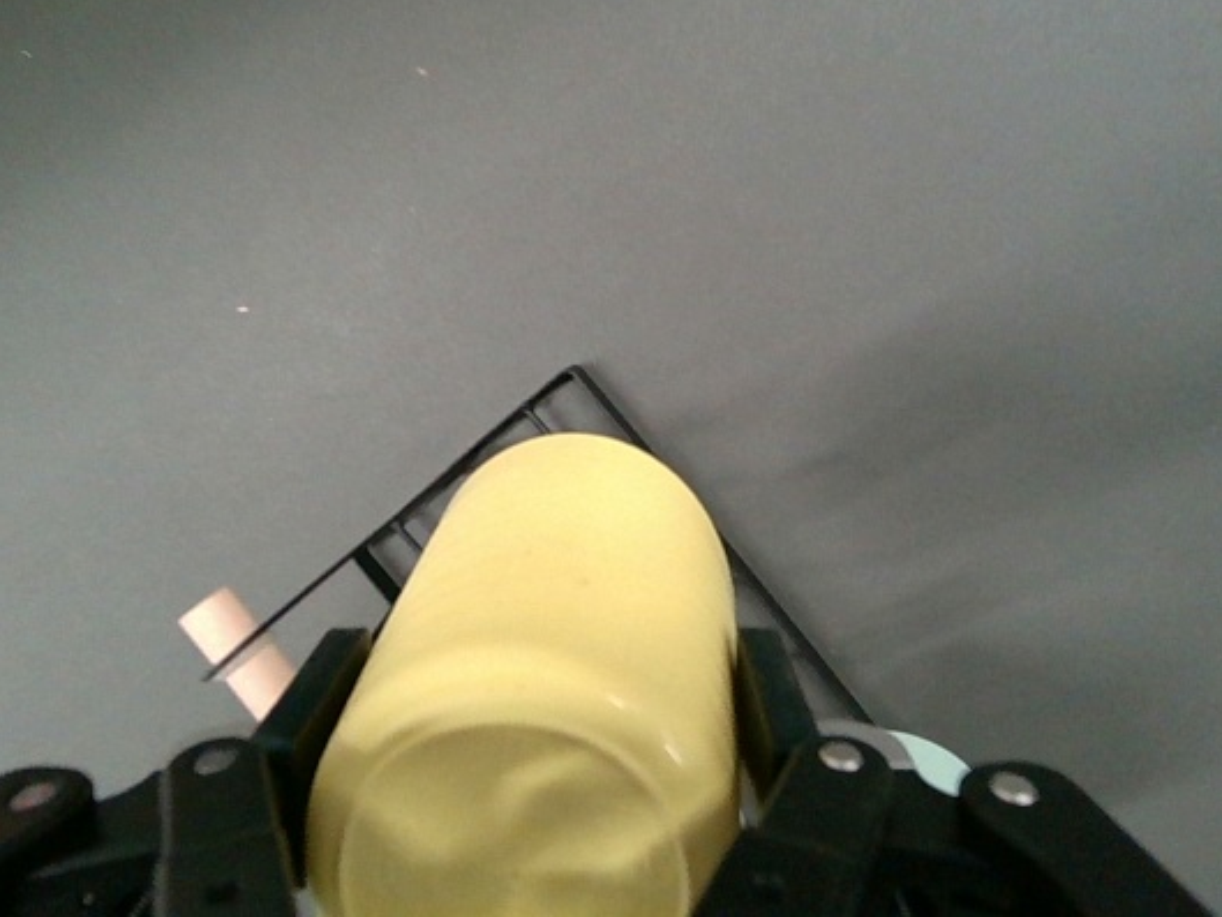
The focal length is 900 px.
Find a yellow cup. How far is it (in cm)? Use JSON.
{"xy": [532, 749], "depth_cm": 11.2}
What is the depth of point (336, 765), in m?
0.117
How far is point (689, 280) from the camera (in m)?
0.354
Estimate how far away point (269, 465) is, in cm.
39.9
